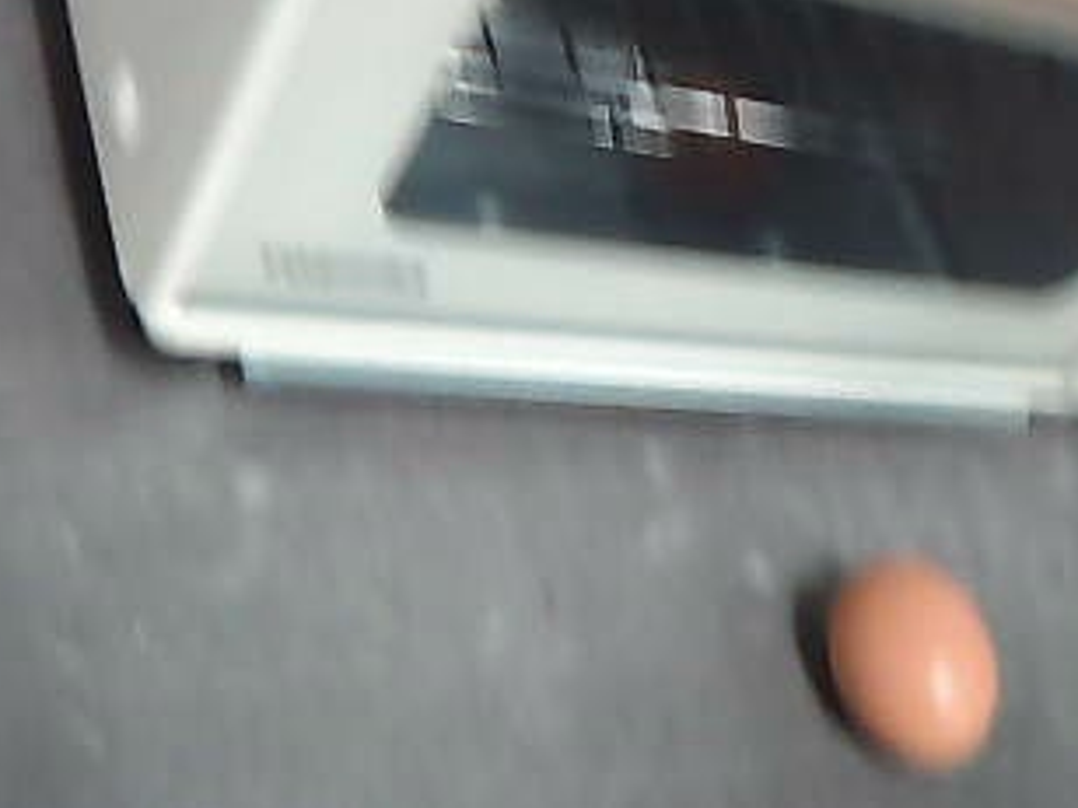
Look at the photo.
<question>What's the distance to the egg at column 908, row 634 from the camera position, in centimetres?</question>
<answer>42.7</answer>
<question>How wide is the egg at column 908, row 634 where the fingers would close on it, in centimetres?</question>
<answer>4.4</answer>
